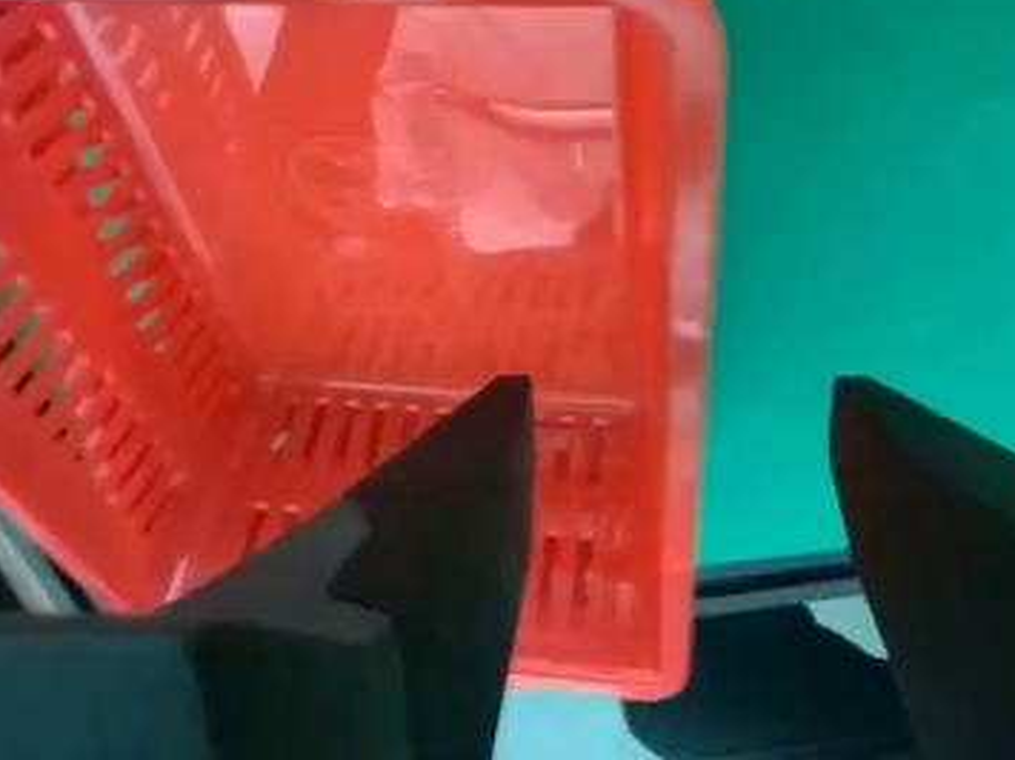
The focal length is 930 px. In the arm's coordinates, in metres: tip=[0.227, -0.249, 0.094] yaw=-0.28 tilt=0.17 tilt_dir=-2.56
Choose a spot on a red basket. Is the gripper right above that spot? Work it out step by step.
Red basket: pixel (247, 221)
Spot straight below the gripper: (696, 127)
Offset right in the picture: about -0.103 m
Offset up in the picture: about -0.024 m
Picture right, in the arm's axes = (cos(yaw), sin(yaw)) = (cos(-0.28), sin(-0.28)) = (0.961, -0.276)
Picture up, in the arm's axes = (-sin(yaw), cos(yaw)) = (0.276, 0.961)
Move = offset right * picture right + offset up * picture up = -0.103 * (0.961, -0.276) + (-0.024) * (0.276, 0.961) = (-0.106, 0.005) m
Goal = tip + move = (0.227, -0.249) + (-0.106, 0.005) = (0.121, -0.244) m
Distance to move = sqrt((-0.106)^2 + 0.005^2) = 0.106 m
Lined up (within 0.02 m)? 0.106 >= 0.02, so no
